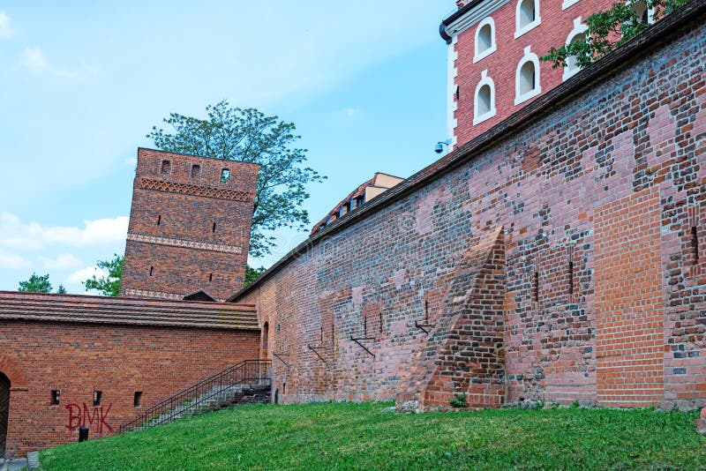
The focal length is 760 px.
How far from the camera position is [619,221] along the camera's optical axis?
966 cm

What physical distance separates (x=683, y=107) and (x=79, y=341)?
20.8 meters

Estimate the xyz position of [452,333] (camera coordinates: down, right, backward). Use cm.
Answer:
(152, 153, -1166)

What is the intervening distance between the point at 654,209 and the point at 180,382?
64.3 ft

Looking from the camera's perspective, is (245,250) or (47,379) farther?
(245,250)

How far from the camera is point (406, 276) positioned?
15.6 metres

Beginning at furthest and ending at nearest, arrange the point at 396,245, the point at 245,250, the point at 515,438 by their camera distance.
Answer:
the point at 245,250, the point at 396,245, the point at 515,438

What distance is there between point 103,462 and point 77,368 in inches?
481

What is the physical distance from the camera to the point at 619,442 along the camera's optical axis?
671 centimetres

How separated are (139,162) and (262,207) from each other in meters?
7.69

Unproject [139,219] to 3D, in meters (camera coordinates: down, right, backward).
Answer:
(-0.77, -10.10, -35.81)

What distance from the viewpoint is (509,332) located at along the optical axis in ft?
38.9

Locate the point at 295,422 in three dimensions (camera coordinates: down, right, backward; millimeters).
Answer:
(3333, -1032, -13492)

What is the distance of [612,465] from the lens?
5961 millimetres

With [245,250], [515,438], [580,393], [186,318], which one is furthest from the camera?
[245,250]

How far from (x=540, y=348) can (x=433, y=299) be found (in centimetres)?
358

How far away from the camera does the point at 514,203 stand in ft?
40.0

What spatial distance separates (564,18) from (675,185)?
46.9ft

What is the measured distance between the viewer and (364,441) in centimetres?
921

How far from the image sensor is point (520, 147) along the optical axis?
12.2 meters

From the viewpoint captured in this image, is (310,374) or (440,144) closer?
(310,374)

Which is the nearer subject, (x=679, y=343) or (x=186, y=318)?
(x=679, y=343)

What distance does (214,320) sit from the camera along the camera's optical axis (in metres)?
26.9
